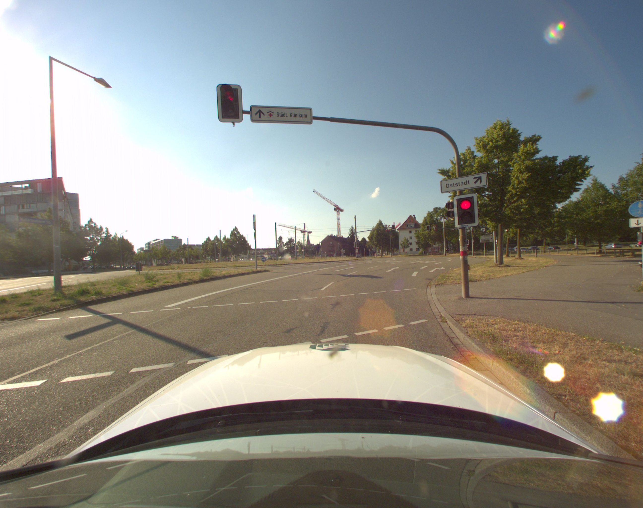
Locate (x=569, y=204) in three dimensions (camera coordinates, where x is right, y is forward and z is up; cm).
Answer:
(3068, 3027, 594)

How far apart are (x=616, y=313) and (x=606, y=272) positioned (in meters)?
8.65

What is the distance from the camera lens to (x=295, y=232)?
203 feet

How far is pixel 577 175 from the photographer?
1272cm

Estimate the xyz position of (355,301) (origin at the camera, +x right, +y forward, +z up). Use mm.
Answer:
(937, 7553, -1519)

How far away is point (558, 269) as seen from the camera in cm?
1343

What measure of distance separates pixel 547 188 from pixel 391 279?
10.5 meters

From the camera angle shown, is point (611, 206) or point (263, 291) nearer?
point (263, 291)

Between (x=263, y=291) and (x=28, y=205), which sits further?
(x=28, y=205)

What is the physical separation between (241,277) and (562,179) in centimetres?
1974

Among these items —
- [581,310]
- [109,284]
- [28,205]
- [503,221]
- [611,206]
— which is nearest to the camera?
[581,310]

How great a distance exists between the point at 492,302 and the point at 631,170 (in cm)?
2531

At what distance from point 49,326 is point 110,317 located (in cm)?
102

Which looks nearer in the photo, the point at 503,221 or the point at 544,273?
the point at 544,273

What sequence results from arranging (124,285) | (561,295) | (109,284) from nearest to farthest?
(561,295)
(124,285)
(109,284)

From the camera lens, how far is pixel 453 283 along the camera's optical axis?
10.7m

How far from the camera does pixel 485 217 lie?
1603 cm

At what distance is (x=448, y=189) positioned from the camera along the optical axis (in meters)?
7.58

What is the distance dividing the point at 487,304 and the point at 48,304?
12.9 m

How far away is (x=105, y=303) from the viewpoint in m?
8.18

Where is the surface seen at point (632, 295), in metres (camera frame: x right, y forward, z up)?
(7.96, 6.24, -1.10)

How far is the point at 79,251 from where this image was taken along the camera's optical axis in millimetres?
50397

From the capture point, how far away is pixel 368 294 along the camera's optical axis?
8772 millimetres
